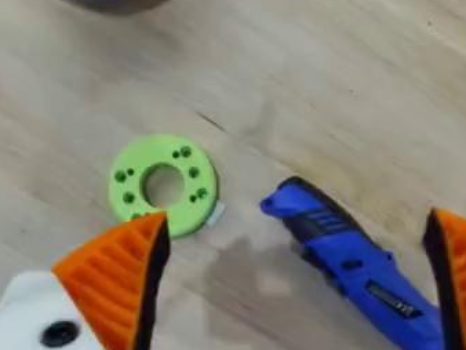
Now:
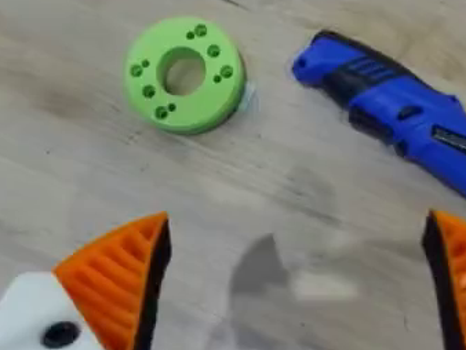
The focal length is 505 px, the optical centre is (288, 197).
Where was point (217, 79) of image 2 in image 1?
[192, 198]
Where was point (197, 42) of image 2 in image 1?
[181, 161]
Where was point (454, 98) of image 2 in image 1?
[390, 256]
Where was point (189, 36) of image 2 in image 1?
[174, 155]
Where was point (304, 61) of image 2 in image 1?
[271, 201]
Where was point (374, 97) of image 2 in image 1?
[326, 244]
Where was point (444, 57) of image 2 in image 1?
[388, 210]
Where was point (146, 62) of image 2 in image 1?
[131, 171]
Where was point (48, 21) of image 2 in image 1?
[45, 108]
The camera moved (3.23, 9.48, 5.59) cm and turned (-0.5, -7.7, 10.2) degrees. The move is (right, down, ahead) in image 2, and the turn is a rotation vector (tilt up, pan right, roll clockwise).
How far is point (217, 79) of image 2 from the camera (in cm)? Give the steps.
Match in image 1: (192, 198)
Lens distortion: small
With the camera's turn undone = (192, 198) rotated by (0.5, 7.7, -10.2) degrees = (262, 204)
Shift in y = 204 - 79 = 125 px
Pixels from centre = 204 - 197 = 7 px
Depth = (focal length × move down - pixels from centre × move ahead) / shift = (505 × 9.48 - 7 × 5.59) / 125 = (4787.4 - 39.13) / 125 = 4748.27 / 125 = 38.0 cm
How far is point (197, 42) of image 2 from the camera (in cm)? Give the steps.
Match in image 1: (181, 161)
Lens distortion: small
With the camera's turn undone = (181, 161) rotated by (0.5, 7.7, -10.2) degrees = (245, 171)
Shift in y = 171 - 42 = 129 px
Pixels from centre = 171 - 197 = -26 px
Depth = (focal length × move down - pixels from centre × move ahead) / shift = (505 × 9.48 - (-26) × 5.59) / 129 = (4787.4 - (-145.34)) / 129 = 4932.74 / 129 = 38.2 cm
